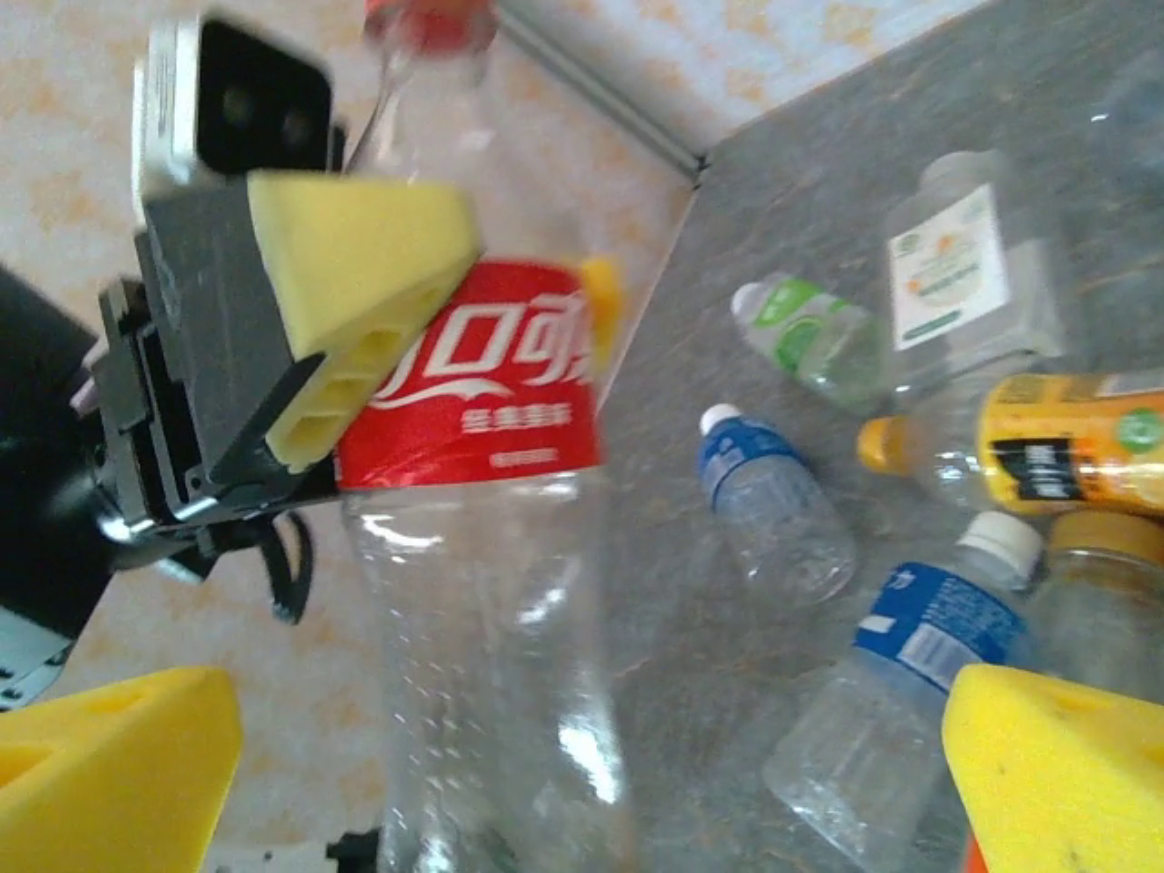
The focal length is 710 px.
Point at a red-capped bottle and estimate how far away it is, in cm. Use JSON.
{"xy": [470, 462], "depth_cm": 14.7}
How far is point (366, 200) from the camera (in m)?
0.133
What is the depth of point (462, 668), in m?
0.158
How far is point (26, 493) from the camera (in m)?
0.222
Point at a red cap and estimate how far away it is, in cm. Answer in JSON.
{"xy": [442, 31], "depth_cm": 18.3}
